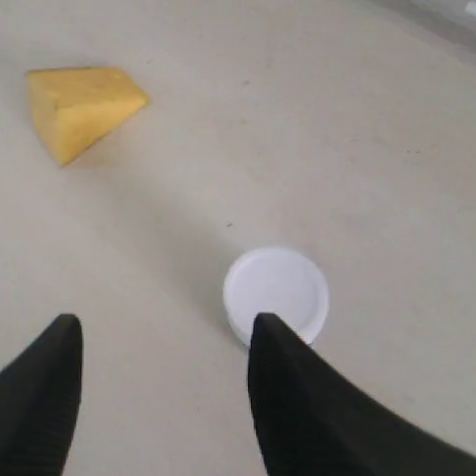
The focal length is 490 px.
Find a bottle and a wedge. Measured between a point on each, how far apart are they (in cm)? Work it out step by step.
Bottle: at (277, 290), depth ≈ 18.0 cm
Wedge: at (83, 110), depth ≈ 28.8 cm
Difference across the image ≈ 12.7 cm
Depth difference = 28.8 − 18.0 = 10.8 cm
Distance = √(difference across the image² + depth difference²) = √(12.7² + 10.8²) = 16.7 cm
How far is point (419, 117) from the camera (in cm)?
27.6
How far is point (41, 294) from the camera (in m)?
0.274
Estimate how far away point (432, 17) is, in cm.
28.9
